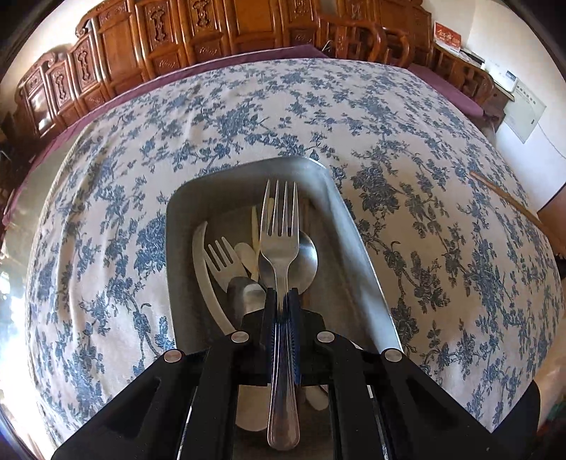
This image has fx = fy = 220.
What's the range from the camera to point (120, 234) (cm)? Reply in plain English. In this image, the depth of point (120, 234) is roughly 20 cm.
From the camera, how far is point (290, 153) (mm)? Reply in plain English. Relative to the camera, point (290, 153) sits at a depth of 240 mm.
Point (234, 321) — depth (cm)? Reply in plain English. The camera sees point (234, 321) at a depth of 15 cm.
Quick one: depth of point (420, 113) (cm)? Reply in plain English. Point (420, 113) is at a depth of 31 cm.
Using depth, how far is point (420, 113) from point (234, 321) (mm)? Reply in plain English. distance from point (420, 113) to point (234, 321) is roughly 459 mm
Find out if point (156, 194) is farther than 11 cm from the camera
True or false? true
